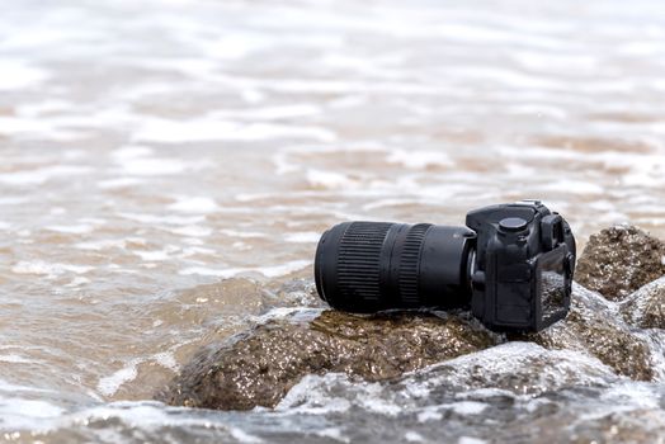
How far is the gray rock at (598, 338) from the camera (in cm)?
317.2
